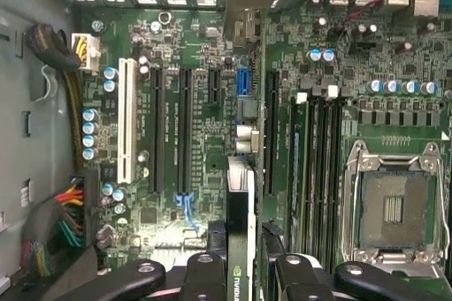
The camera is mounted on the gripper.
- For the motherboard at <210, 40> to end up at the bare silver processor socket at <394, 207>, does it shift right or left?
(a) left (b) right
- (b) right
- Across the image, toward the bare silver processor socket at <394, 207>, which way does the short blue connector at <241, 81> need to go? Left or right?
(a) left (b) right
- (b) right
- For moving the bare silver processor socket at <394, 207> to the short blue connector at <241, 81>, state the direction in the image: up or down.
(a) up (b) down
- (a) up
